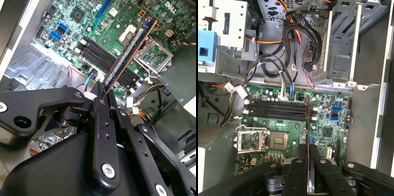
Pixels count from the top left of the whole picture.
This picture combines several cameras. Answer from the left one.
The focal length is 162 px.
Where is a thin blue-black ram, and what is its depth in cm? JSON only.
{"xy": [131, 51], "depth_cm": 13.3}
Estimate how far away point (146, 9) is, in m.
0.303
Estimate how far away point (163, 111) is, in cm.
41.9
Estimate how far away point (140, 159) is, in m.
0.076
